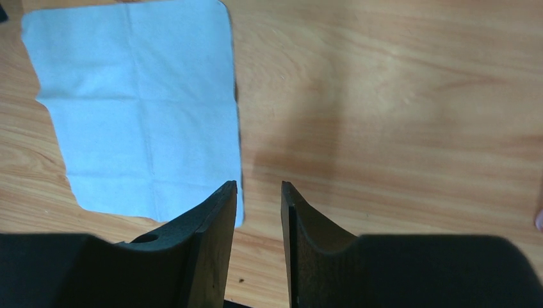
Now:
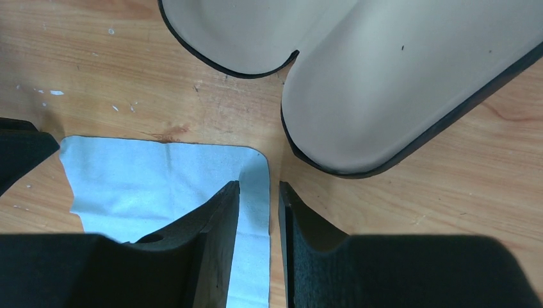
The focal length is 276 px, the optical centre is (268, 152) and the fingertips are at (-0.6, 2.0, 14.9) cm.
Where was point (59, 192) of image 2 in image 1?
[25, 83]
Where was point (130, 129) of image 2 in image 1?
out of view
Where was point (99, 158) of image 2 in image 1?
[61, 33]
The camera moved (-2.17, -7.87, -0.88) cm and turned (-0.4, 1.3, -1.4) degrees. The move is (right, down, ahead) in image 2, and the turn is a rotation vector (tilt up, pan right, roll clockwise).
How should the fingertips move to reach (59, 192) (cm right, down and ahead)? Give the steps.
Same point in image 1: (25, 83)
Lens distortion: small
Corrected for the turn = (25, 83) rotated by (0.4, -1.3, 1.4) degrees = (15, 73)
Shift in y = 73 - 192 = -119 px
Pixels from centre = 73 - 152 = -79 px
Depth = (focal length × move down - pixels from centre × move ahead) / shift = (276 × (-7.87) - (-79) × (-0.88)) / (-119) = (-2172.12 - 69.52) / (-119) = -2241.64 / (-119) = 18.8 cm
Right of the camera ≈ -14.5 cm
Down from the camera ≈ 2.7 cm
From the fingertips = (right, down, depth) - fingertips = (-14.5, 2.7, 18.8) - (-0.6, 2.0, 14.9) = (-13.9, 0.7, 3.9) cm
Between the fingers? no
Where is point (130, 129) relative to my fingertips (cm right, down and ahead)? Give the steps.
Same point in image 1: out of view, so can't triangulate
Depth ≈ 15.7 cm
Right of the camera = (x - centre x) × depth / focal length = (130 - 268) × 15.7 / 276 = -7.8 cm
Down from the camera = (y - centre y) × depth / focal length = (129 - 152) × 15.7 / 276 = -1.3 cm
From the fingertips = (right, down, depth) - fingertips = (-7.8, -1.3, 15.7) - (-0.6, 2.0, 14.9) = (-7.2, -3.3, 0.8) cm
Between the fingers? no
